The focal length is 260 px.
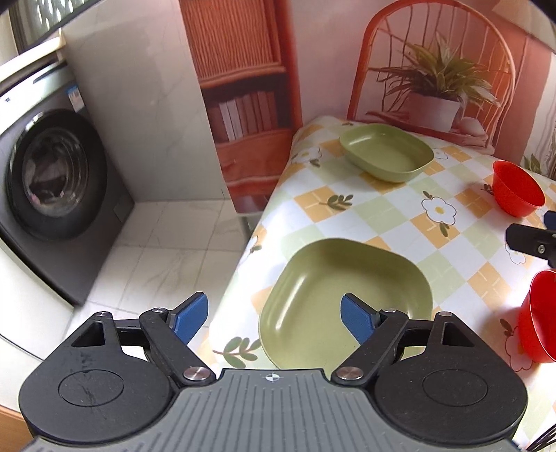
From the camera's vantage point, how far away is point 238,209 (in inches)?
30.17

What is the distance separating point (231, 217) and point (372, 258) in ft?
2.91

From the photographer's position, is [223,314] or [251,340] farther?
[223,314]

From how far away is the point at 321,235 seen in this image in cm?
31.2

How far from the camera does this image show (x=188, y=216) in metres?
1.12

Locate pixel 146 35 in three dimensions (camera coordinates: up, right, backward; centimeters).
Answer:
(67.9, -43.3, -61.6)

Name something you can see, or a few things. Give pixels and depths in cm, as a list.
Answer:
- dark grey washing machine [52,181]: 78.9 cm
- white wall panel [139,104]: 83.3 cm

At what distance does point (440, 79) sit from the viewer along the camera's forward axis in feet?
1.36

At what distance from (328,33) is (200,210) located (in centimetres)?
91.1

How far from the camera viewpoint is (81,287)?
849 millimetres

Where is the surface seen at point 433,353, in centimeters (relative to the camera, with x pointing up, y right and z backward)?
(-3.5, 4.8, -6.0)

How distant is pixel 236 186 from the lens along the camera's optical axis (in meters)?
0.70

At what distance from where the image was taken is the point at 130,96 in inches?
31.67

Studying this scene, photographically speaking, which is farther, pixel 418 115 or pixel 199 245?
pixel 199 245

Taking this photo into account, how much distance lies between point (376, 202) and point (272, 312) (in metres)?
0.21

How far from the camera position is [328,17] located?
0.36 metres

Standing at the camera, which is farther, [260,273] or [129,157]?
[129,157]

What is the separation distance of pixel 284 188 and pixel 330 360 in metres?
0.25
